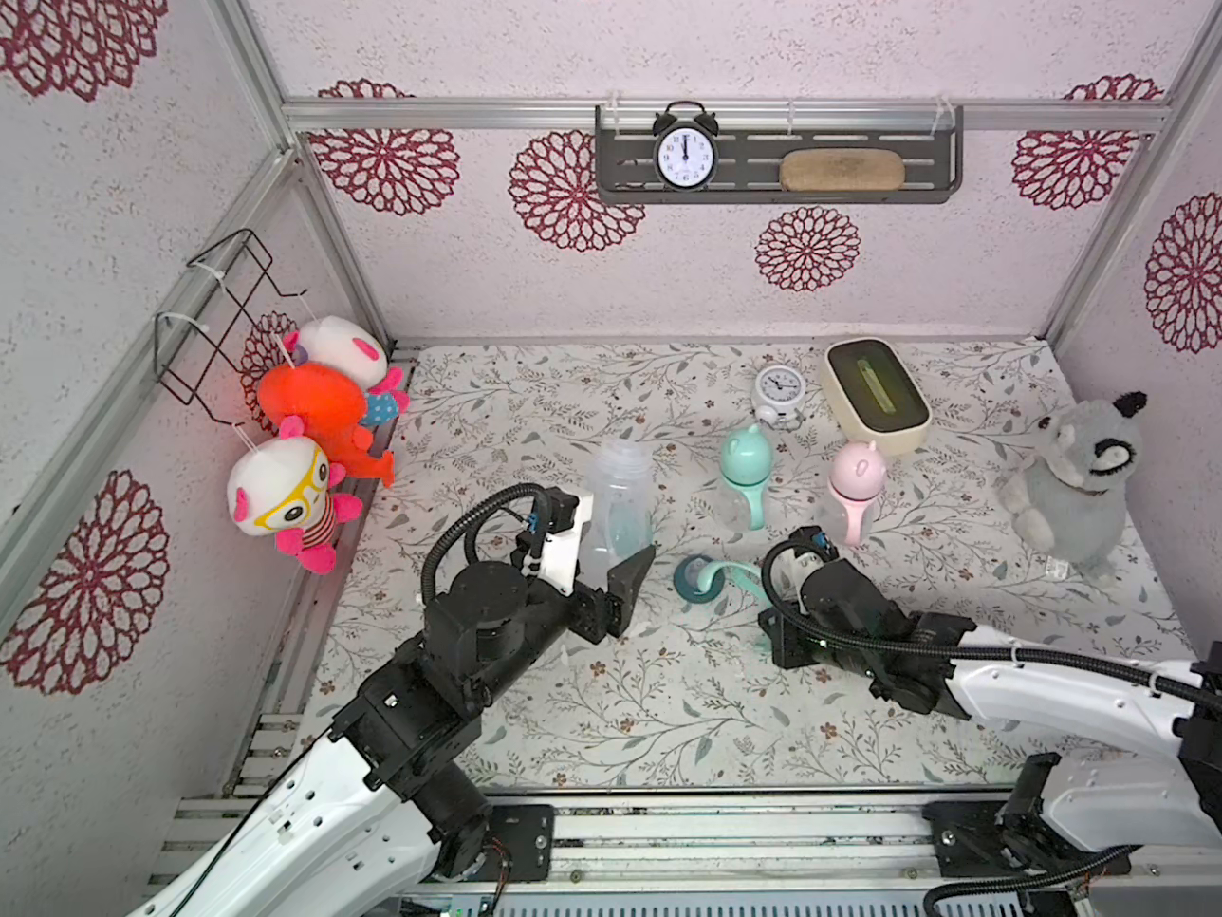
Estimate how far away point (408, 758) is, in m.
0.50
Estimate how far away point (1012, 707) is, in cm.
56.3
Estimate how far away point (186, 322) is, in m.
0.75
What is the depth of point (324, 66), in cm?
91.0
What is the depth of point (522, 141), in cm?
99.4
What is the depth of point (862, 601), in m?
0.64
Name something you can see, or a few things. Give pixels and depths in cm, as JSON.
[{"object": "black alarm clock", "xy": [686, 155], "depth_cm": 91.6}, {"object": "white plush yellow glasses", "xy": [283, 486], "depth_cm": 81.2}, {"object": "orange red plush", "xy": [321, 396], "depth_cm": 90.5}, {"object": "black wire basket", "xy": [184, 352], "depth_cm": 73.7}, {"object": "white pink plush top", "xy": [326, 341], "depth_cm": 95.4}]
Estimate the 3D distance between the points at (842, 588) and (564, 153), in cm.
71.6
